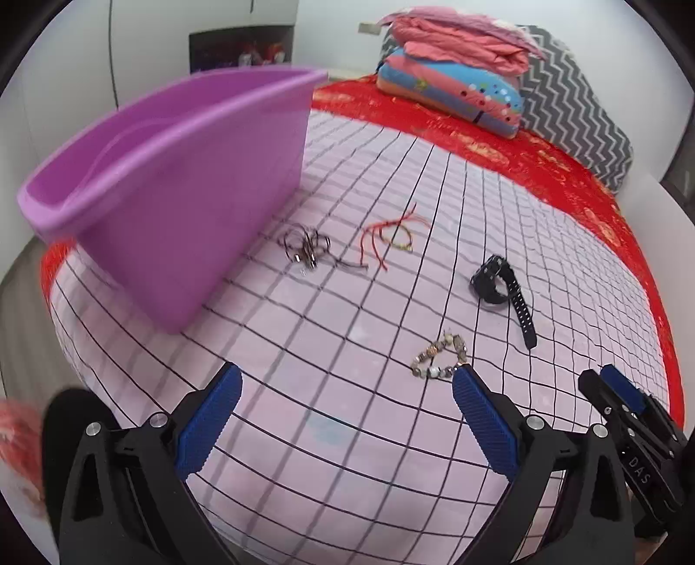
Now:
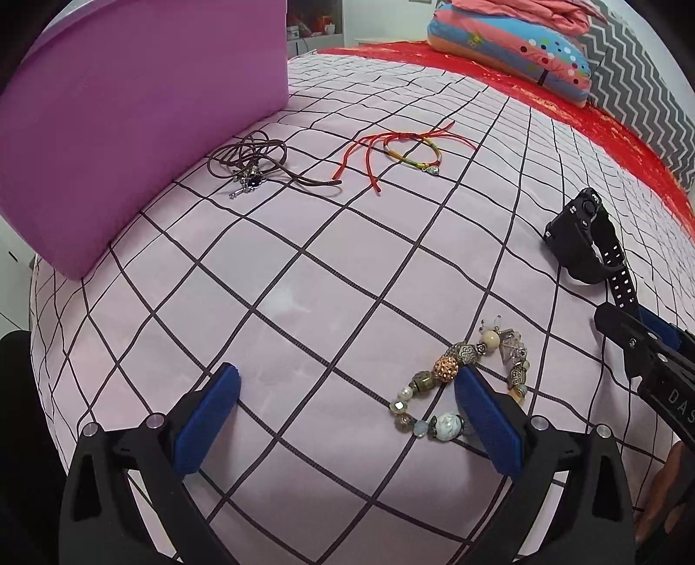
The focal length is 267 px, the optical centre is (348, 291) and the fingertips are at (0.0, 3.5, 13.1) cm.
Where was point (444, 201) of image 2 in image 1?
[418, 271]
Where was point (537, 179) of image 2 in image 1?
[468, 241]
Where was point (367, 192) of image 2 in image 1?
[380, 270]
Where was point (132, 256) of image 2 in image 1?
[243, 316]
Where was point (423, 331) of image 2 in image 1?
[420, 338]
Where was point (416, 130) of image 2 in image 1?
[395, 216]
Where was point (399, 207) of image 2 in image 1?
[398, 278]
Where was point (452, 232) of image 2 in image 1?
[424, 289]
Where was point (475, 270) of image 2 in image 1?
[437, 306]
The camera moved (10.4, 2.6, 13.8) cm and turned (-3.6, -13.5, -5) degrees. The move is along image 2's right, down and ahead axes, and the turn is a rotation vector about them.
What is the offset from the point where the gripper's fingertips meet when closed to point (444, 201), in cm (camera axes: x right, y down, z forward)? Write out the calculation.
In image 1: (418, 271)
Lens distortion: too large to triangulate
Estimated depth ≈ 16.1 cm
Right of the camera ≈ 6.3 cm
Down from the camera ≈ -6.0 cm
Offset = (right, down, depth) − fingertips = (6.3, -6.0, 16.1) − (0.0, 3.5, 13.1) = (6.3, -9.5, 3.0) cm
Between the fingers? no
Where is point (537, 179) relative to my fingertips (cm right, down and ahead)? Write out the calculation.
In image 1: (468, 241)
Lens distortion: too large to triangulate
Estimated depth ≈ 18.8 cm
Right of the camera ≈ 17.9 cm
Down from the camera ≈ -10.6 cm
Offset = (right, down, depth) − fingertips = (17.9, -10.6, 18.8) − (0.0, 3.5, 13.1) = (17.9, -14.1, 5.7) cm
Between the fingers? no
